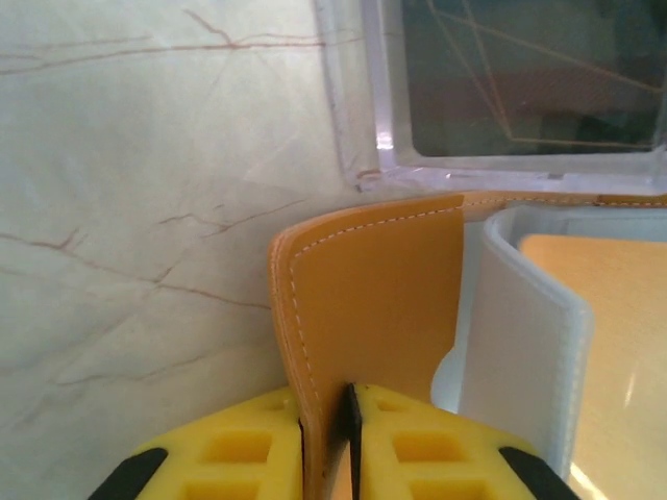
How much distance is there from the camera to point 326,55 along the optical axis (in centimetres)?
7.2

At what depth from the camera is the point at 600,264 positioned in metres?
0.098

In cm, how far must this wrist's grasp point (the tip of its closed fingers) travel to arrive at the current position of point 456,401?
3.2

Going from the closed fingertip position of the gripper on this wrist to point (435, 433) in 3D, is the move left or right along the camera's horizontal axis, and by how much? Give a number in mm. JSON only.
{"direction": "right", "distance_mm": 17}

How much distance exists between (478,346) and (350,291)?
3.5 centimetres

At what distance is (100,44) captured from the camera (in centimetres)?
5.5

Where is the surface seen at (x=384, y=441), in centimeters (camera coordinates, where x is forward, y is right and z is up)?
(6.5, 0.9, -3.0)

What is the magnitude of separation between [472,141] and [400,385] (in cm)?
5.5

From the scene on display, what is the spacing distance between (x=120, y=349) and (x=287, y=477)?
34mm

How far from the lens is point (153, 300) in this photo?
6.8 cm

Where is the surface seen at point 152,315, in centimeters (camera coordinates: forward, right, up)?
(6.9, -2.9, -1.1)

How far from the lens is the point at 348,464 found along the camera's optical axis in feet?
0.269

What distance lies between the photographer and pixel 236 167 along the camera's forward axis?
6.9cm

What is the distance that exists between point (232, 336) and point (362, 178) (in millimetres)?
41

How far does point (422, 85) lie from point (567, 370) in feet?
0.174

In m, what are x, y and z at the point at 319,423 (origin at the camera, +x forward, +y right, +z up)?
(0.073, -0.001, -0.031)

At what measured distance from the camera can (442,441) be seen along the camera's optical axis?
68mm

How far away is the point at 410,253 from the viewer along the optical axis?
86mm

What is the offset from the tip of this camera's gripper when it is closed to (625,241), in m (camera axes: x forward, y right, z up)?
(0.002, 0.069, 0.038)

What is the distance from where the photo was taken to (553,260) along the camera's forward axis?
10.0cm

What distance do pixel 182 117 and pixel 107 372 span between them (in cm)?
4.3
